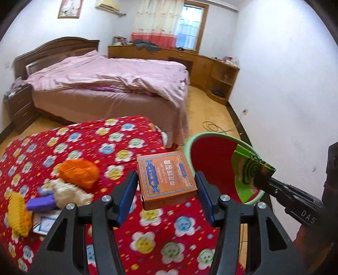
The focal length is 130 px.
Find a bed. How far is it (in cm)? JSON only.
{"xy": [109, 84], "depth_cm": 84.5}
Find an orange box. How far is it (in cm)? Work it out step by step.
Location: (165, 176)
Opposite edges: (139, 184), (192, 174)
Size in pixels = sqrt((192 - 139)**2 + (184 - 174)**2) = 54 px
Physical size ~ 4.7 cm
Distance = focal length * physical size / size in pixels = 130 * 4.7 / 54 = 11.3 cm
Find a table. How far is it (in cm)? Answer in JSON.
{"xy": [151, 141], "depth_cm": 33.5}
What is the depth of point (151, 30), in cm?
248.1
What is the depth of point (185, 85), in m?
1.24
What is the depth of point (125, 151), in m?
0.29
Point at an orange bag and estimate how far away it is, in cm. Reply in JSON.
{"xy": [79, 172], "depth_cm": 17.2}
